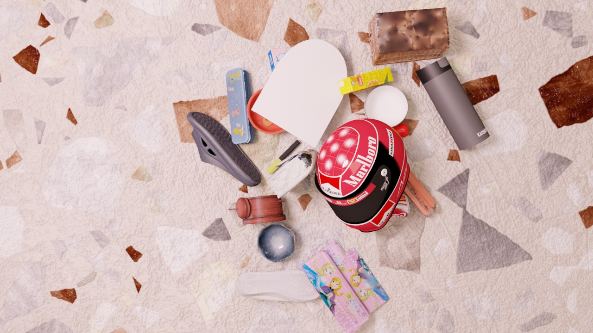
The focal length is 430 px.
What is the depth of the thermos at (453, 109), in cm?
111.2
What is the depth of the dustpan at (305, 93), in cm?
112.3
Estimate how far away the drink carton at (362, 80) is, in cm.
111.1
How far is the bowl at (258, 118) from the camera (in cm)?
116.5
